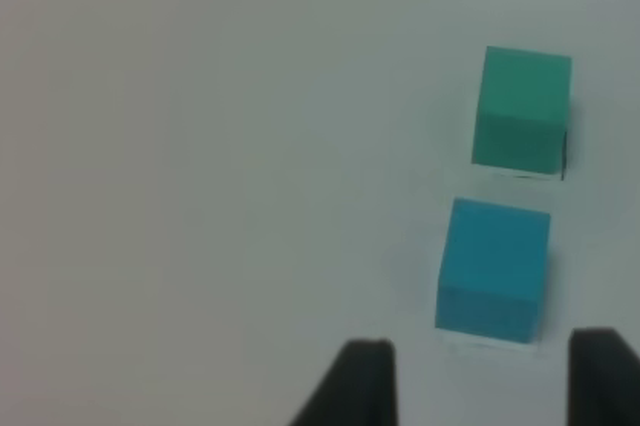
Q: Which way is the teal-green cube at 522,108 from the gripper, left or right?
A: That's right.
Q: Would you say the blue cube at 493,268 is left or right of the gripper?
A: It's right for the blue cube at 493,268.
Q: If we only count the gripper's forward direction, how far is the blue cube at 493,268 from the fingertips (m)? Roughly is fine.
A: 0.22 m along the approach axis.
